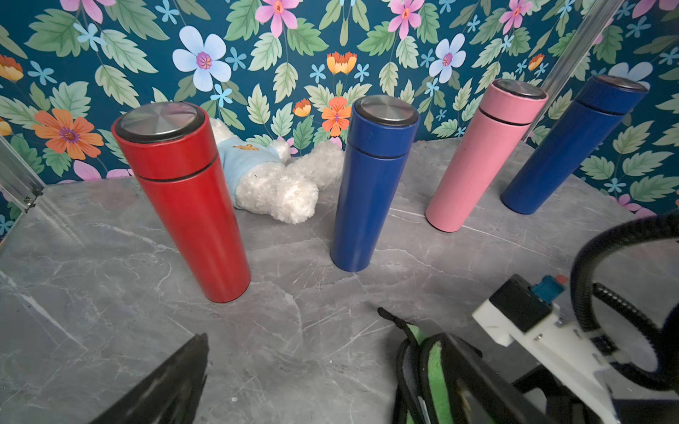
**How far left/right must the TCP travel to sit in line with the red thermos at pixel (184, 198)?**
left by 4.7 in

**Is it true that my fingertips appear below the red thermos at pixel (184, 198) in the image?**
yes

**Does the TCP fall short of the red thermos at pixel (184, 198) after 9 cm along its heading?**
yes

